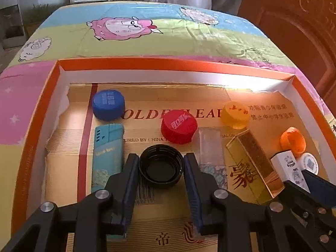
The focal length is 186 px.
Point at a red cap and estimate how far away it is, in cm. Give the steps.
Location: (179, 126)
Endpoints: (176, 144), (182, 109)
Apparent span = sqrt((182 - 176)^2 + (144 - 109)^2) = 36 px
Real span: about 3.0 cm
Distance from the camera = focal length * real span / apparent span = 186 * 3.0 / 36 = 15.5 cm
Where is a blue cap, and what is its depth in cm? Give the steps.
Location: (107, 104)
Endpoints: (91, 106), (125, 105)
Apparent span = sqrt((125 - 91)^2 + (106 - 105)^2) = 34 px
Real span: about 2.9 cm
Distance from the camera = focal length * real span / apparent span = 186 * 2.9 / 34 = 15.9 cm
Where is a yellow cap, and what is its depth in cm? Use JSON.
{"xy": [235, 113], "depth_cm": 16.7}
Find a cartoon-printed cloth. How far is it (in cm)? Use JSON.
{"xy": [134, 32], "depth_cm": 28.2}
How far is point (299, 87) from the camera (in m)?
0.203
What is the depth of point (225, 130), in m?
0.166
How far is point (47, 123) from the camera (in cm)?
13.2
